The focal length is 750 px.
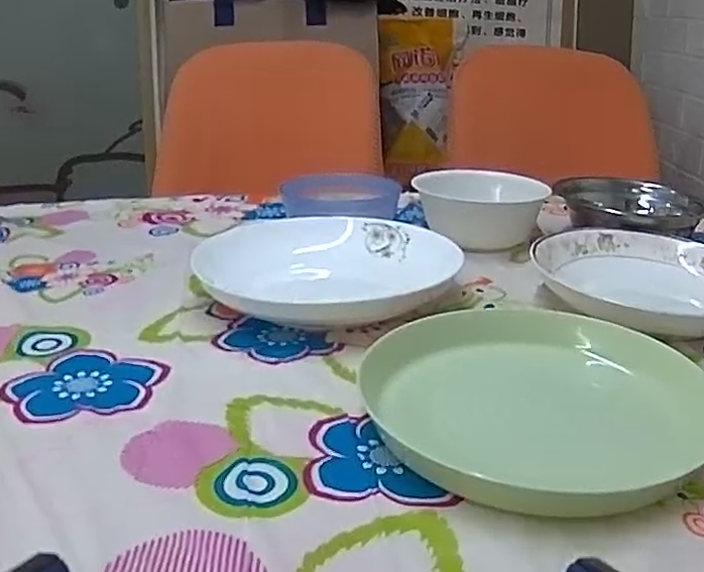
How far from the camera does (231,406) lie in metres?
0.36

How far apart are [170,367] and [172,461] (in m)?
0.10

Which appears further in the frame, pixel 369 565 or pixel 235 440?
pixel 235 440

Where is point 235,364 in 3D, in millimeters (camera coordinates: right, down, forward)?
(-64, 43, 408)

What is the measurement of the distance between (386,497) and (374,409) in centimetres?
5.8

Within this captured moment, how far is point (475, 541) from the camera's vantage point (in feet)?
0.89

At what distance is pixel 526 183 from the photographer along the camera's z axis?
25.07 inches

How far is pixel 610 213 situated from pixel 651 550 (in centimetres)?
36.6

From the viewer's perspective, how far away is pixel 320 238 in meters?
0.56

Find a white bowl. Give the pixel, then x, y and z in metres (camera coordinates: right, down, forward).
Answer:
(480, 205), at (0.098, -0.063, 0.568)

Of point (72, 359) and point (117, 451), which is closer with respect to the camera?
point (117, 451)

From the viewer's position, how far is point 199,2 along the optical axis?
1.38 m

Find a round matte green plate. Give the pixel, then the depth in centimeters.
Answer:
(543, 410), 36.4 centimeters

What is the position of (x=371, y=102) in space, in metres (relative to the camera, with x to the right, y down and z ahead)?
(0.032, -0.288, 1.153)

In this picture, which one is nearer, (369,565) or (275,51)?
(369,565)

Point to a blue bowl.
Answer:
(336, 197)

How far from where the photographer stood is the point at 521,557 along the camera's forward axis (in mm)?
261

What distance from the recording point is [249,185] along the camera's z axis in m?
1.17

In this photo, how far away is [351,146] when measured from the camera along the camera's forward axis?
115.1 centimetres

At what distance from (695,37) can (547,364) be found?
1151mm

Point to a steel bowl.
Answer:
[633, 205]
